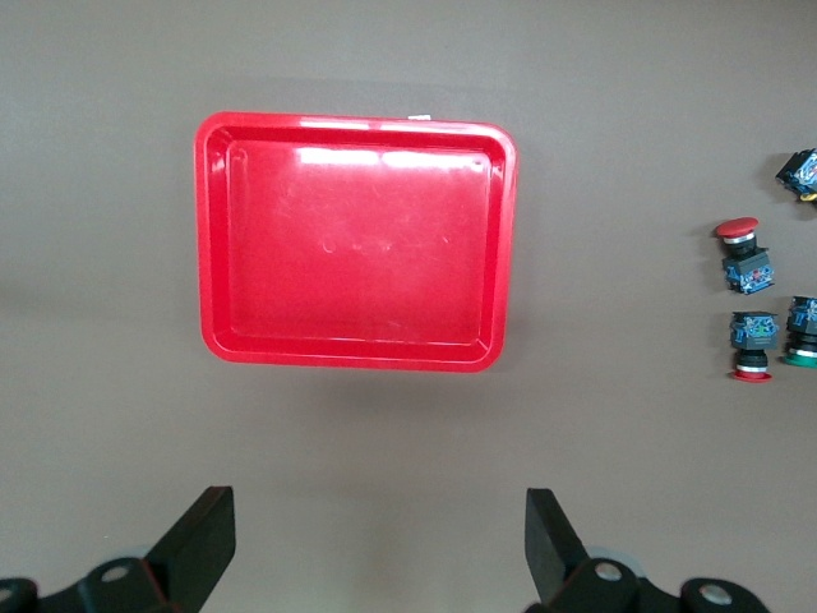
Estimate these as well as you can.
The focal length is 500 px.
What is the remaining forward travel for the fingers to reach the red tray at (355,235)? About 15.5in.
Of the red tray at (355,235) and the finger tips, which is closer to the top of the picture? The red tray at (355,235).
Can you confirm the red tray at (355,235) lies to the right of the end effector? No.
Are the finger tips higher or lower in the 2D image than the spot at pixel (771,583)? Higher.
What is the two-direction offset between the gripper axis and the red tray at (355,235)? Left by 2.1in, up by 4.4in.
